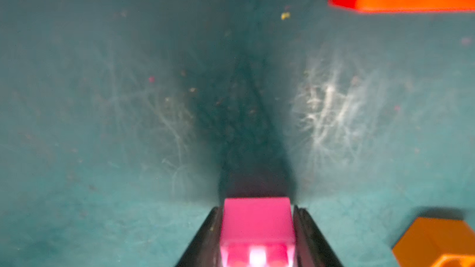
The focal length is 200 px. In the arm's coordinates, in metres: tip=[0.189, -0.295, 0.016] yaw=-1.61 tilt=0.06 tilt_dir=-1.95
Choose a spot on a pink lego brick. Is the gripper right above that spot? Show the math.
Pink lego brick: pixel (257, 227)
Where the gripper would land: (260, 219)
Offset right in the picture ≈ -0.001 m
Offset up in the picture ≈ 0.007 m (measured parallel to the ground, though from here the point appears below the landing spot)
Picture right, in the arm's axes = (cos(yaw), sin(yaw)) = (cos(-1.61), sin(-1.61)) = (-0.039, -0.999)
Picture up, in the arm's axes = (-sin(yaw), cos(yaw)) = (0.999, -0.039)
Move = offset right * picture right + offset up * picture up = -0.001 * (-0.039, -0.999) + 0.007 * (0.999, -0.039) = (0.007, 0.001) m
New position = tip + move = (0.189, -0.295) + (0.007, 0.001) = (0.196, -0.294) m
Distance to move = sqrt(0.007^2 + 0.001^2) = 0.007 m
Lined up (within 0.02 m)? 0.007 < 0.02, so yes
